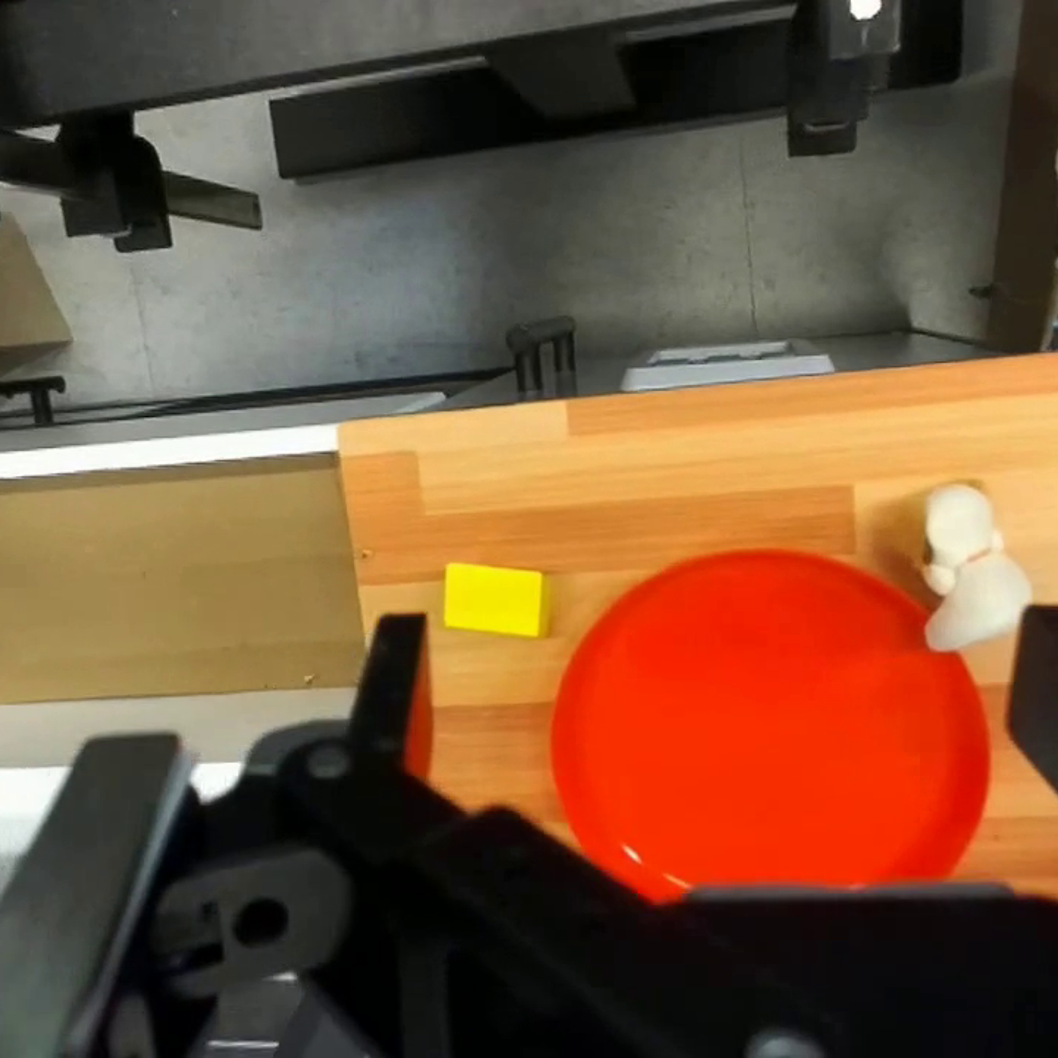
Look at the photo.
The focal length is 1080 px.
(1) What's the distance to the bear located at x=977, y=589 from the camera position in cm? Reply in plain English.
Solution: Estimated at 42.5 cm.
